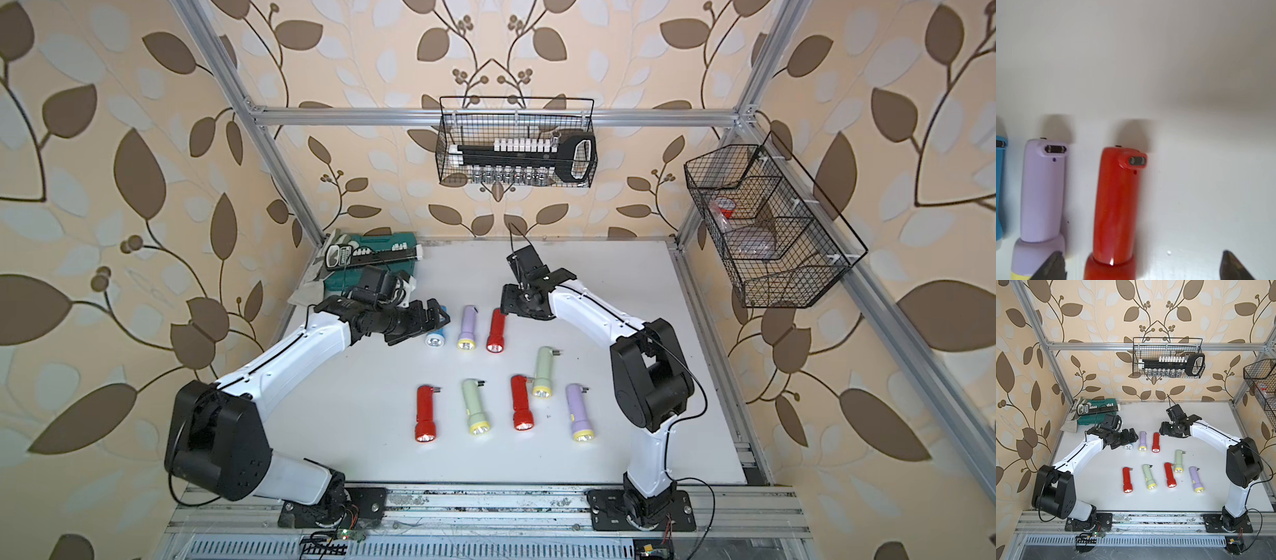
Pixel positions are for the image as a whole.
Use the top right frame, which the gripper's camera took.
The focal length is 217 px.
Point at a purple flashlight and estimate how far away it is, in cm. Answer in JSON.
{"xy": [1042, 195], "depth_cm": 20.0}
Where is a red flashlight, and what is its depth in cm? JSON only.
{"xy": [1116, 208], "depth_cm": 17.7}
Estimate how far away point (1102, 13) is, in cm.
21.8
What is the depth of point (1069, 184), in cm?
22.4
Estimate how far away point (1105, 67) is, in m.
0.215
